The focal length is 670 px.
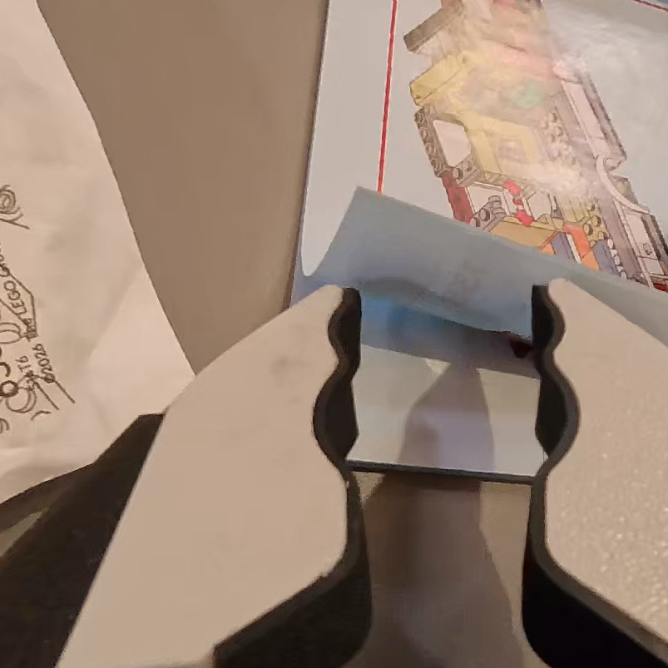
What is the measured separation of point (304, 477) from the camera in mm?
84

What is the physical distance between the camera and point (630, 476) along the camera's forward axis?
0.252ft

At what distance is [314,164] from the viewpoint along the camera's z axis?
17.9 centimetres

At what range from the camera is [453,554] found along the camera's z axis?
0.508 ft

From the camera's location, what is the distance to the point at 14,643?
0.230ft

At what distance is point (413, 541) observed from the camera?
0.507ft

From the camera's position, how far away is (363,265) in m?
0.140

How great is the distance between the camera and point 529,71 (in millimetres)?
200
